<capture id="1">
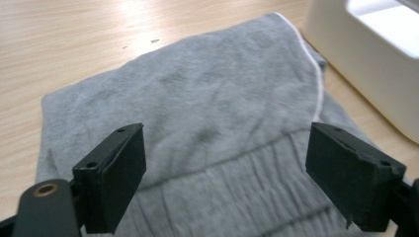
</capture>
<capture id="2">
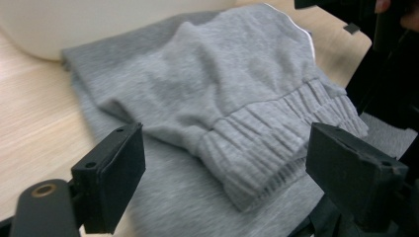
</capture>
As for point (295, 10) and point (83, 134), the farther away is point (295, 10).
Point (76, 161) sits 12.6 cm from the camera.
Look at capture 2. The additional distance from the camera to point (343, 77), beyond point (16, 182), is 16.5 cm.
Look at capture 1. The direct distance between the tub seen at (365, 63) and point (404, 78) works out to 3.0 cm.
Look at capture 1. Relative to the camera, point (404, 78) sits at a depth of 15.4 cm.
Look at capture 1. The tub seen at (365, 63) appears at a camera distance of 17.7 cm.
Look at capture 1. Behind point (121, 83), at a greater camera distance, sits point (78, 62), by 2.9 cm.
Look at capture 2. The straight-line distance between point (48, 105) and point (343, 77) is 31.6 cm.
